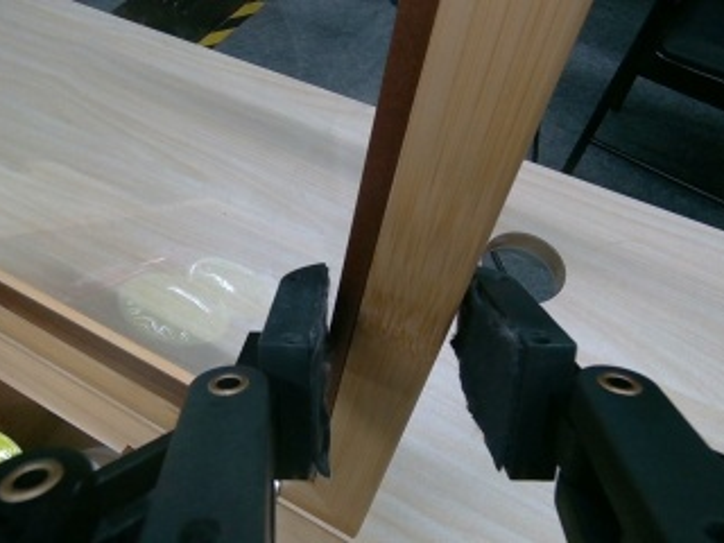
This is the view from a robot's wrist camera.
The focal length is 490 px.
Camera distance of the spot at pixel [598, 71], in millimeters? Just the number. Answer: 1394
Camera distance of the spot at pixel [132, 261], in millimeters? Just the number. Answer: 288
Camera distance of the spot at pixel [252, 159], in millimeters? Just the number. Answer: 333
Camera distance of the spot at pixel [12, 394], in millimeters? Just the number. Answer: 190
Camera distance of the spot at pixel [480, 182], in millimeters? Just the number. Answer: 63
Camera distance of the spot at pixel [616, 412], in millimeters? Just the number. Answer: 62
